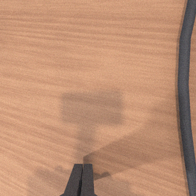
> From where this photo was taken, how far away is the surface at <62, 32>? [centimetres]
14.1
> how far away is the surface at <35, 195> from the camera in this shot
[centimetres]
16.2
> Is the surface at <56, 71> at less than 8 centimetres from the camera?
nope
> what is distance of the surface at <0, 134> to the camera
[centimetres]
17.5
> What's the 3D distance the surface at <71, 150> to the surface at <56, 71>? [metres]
0.077
